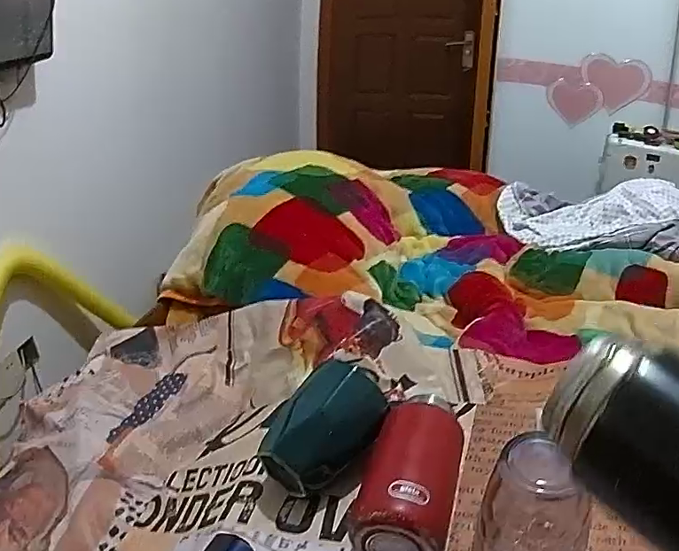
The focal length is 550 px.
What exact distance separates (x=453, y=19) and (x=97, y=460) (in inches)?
106.49

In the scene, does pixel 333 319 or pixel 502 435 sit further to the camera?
pixel 333 319

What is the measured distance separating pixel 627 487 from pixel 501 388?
47.0 centimetres

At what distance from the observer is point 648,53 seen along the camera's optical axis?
5.978 feet

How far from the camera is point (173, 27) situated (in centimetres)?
177.5

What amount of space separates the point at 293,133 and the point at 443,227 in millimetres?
2093

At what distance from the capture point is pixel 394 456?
32.8 cm

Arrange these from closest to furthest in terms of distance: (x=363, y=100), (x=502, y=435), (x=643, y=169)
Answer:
(x=502, y=435), (x=643, y=169), (x=363, y=100)

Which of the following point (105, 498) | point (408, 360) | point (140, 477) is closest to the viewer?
point (105, 498)

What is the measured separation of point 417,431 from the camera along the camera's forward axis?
0.346 m

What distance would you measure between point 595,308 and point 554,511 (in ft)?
1.862

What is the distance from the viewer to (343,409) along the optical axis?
0.374 meters

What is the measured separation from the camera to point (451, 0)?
256.1cm

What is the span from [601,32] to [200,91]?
5.156ft

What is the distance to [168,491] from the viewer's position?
0.460 m

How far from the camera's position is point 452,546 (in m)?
0.320

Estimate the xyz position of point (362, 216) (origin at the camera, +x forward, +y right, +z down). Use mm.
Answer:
(956, 37, -103)

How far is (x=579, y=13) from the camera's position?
73.63 inches

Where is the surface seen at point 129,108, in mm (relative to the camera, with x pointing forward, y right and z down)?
(1632, -701, -557)

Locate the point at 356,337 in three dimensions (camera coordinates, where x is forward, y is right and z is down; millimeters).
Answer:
(631, 20, 72)

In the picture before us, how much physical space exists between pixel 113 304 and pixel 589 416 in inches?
67.20

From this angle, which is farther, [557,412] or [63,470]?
[63,470]

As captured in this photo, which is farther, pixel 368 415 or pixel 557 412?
pixel 368 415
